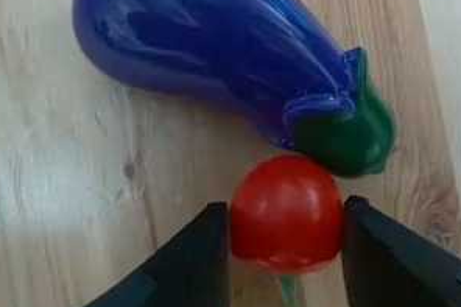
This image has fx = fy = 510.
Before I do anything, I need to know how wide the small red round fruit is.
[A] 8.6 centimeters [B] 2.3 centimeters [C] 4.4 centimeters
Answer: [B] 2.3 centimeters
